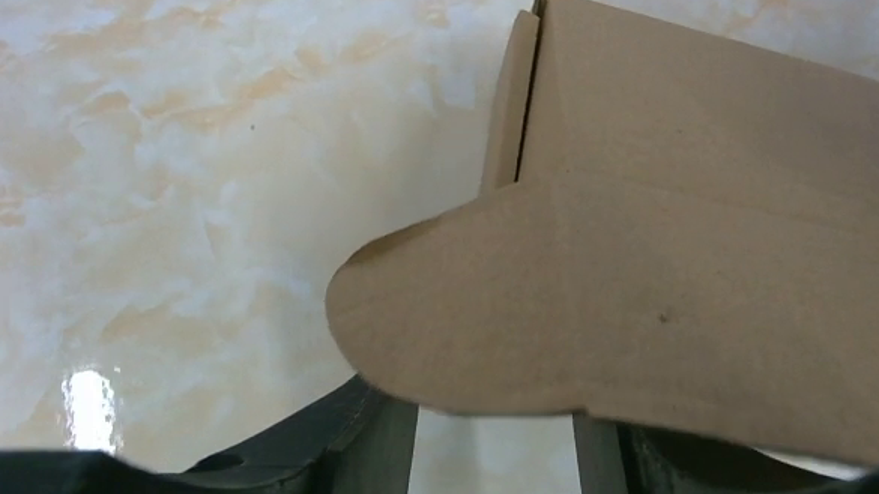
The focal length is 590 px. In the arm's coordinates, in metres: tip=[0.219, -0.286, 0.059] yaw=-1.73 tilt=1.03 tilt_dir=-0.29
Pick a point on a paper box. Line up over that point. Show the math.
Paper box: pixel (696, 248)
Going straight down, the gripper lands at: (492, 354)
Offset right in the picture ≈ 0.020 m
Offset up in the picture ≈ 0.015 m
Picture right, in the arm's axes = (cos(yaw), sin(yaw)) = (cos(-1.73), sin(-1.73)) = (-0.159, -0.987)
Picture up, in the arm's axes = (-sin(yaw), cos(yaw)) = (0.987, -0.159)
Move = offset right × picture right + offset up × picture up = 0.020 × (-0.159, -0.987) + 0.015 × (0.987, -0.159) = (0.012, -0.022) m
Goal = tip + move = (0.219, -0.286) + (0.012, -0.022) = (0.231, -0.308) m
Distance to move = √(0.012² + (-0.022)²) = 0.025 m
Lined up before moving (within 0.02 m)? 0.025 ≥ 0.02, so no
